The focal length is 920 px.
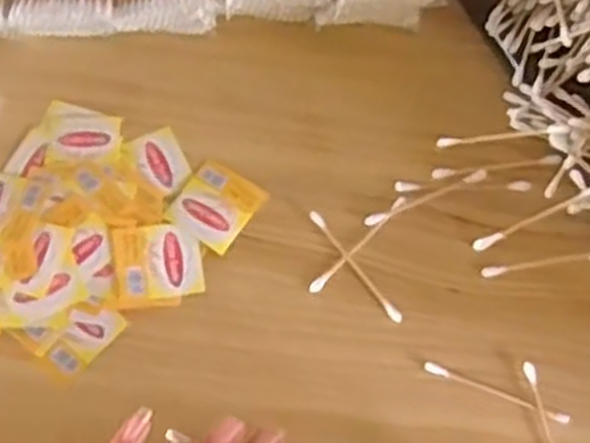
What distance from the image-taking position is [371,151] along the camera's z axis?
19.98 inches

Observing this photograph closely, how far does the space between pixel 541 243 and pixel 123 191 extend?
0.724 ft

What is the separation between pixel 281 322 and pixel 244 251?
0.042 meters

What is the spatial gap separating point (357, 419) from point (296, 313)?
0.060 meters

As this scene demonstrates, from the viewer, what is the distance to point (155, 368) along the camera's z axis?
0.460 meters

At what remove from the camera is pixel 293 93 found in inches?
20.57

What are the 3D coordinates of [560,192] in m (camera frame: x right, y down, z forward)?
(0.136, -0.015, 0.474)

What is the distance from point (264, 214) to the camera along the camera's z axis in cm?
48.8

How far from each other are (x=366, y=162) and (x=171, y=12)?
136 millimetres

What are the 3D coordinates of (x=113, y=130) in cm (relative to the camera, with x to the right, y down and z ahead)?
(-10.1, -5.1, 50.7)

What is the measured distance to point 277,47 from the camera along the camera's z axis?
21.06 inches

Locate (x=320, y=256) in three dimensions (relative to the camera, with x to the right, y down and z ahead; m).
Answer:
(0.013, 0.018, 0.479)

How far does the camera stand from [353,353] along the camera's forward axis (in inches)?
18.30

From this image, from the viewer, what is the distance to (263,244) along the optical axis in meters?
0.481

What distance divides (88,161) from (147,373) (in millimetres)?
120

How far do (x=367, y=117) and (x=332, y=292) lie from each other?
105 millimetres

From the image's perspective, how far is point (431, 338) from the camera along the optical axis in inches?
18.32

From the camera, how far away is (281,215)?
48.8 centimetres
